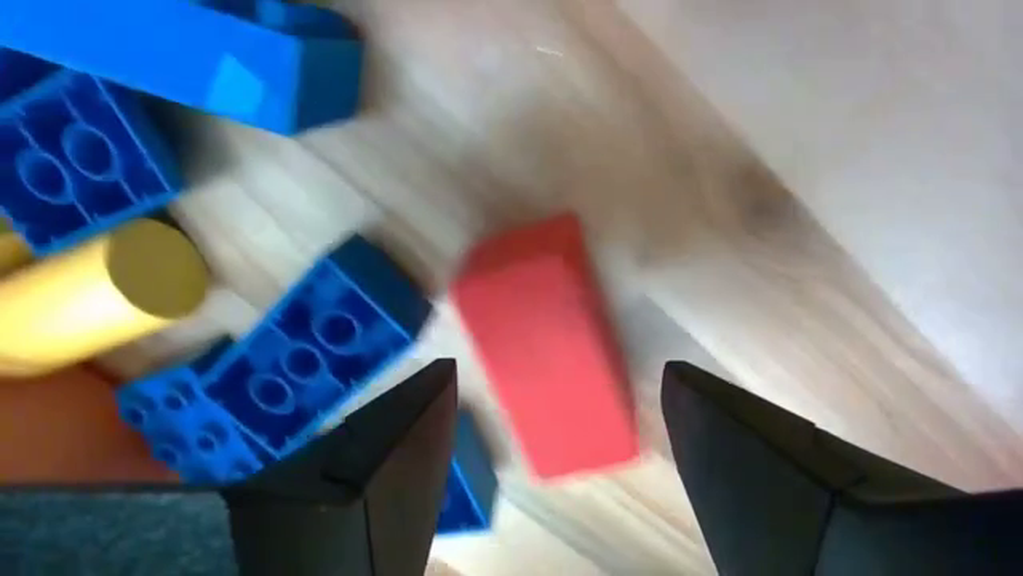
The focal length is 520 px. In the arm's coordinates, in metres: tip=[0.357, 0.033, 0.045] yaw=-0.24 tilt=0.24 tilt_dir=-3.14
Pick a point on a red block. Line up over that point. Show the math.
Red block: at (549, 346)
Going straight down, the gripper lands at: (570, 358)
Offset right in the picture ≈ -0.005 m
Offset up in the picture ≈ 0.003 m
Picture right, in the arm's axes = (cos(yaw), sin(yaw)) = (cos(-0.24), sin(-0.24)) = (0.971, -0.238)
Picture up, in the arm's axes = (-sin(yaw), cos(yaw)) = (0.238, 0.971)
Move = offset right * picture right + offset up * picture up = -0.005 * (0.971, -0.238) + 0.003 * (0.238, 0.971) = (-0.004, 0.004) m
Goal = tip + move = (0.357, 0.033) + (-0.004, 0.004) = (0.353, 0.037) m
Distance to move = sqrt((-0.004)^2 + 0.004^2) = 0.006 m
Lined up to begin with (within 0.02 m)? 0.006 < 0.02, so yes
